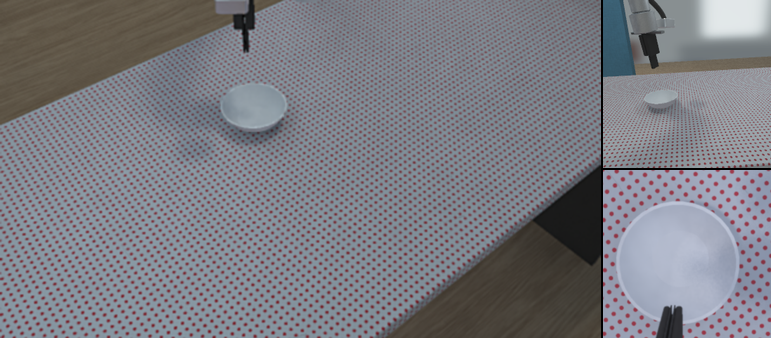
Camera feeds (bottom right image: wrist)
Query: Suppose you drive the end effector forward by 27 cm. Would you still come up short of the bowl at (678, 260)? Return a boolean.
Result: false
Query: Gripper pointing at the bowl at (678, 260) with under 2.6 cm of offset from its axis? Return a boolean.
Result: true
